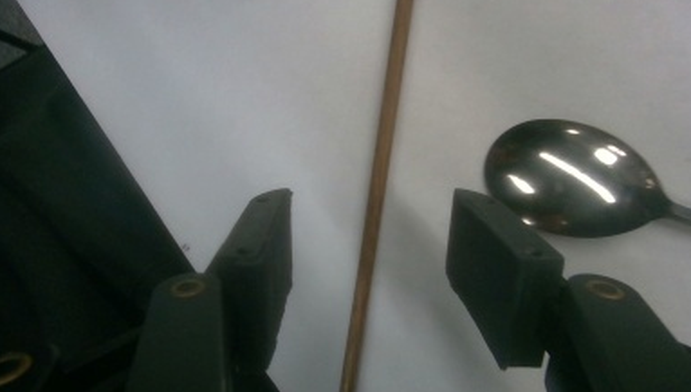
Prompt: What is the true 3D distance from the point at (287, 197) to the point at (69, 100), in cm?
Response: 15.1

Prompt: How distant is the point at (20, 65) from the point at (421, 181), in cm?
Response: 25.7

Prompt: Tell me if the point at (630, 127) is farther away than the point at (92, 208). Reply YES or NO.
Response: NO

